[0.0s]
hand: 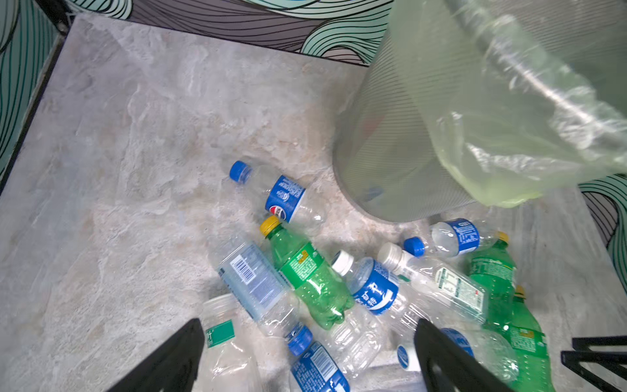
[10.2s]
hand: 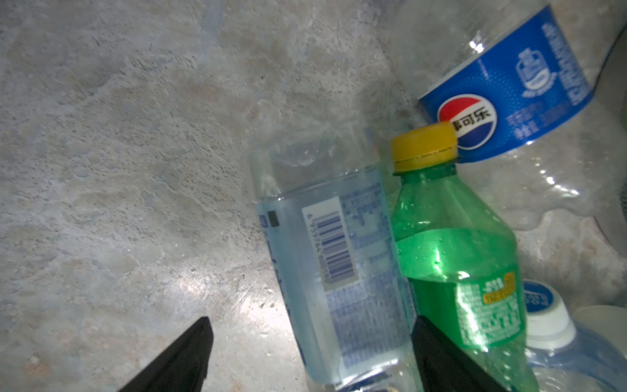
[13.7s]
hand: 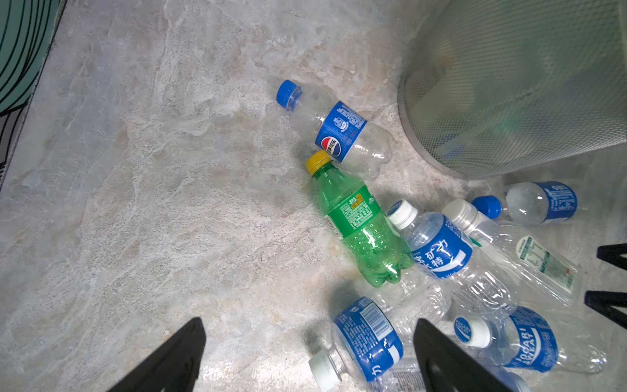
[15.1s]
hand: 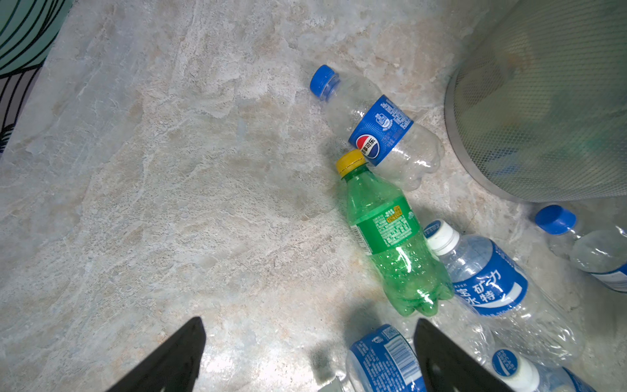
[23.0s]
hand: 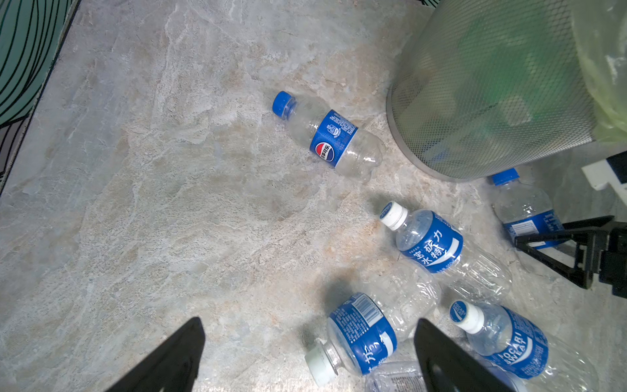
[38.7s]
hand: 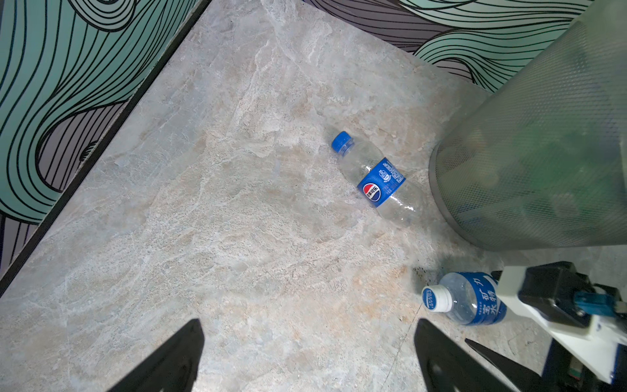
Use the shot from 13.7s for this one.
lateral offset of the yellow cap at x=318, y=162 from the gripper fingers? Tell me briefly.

1.4 cm to the right or so.

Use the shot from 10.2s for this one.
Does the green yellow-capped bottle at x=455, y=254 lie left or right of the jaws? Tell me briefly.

Right, no doubt.

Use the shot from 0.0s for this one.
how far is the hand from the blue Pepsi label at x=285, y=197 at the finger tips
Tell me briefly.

Close to 22.5 cm.

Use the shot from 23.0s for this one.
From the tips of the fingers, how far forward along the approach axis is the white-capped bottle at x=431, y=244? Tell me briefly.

14.2 cm.

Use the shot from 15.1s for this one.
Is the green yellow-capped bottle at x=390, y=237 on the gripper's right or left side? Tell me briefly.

Easy: right.

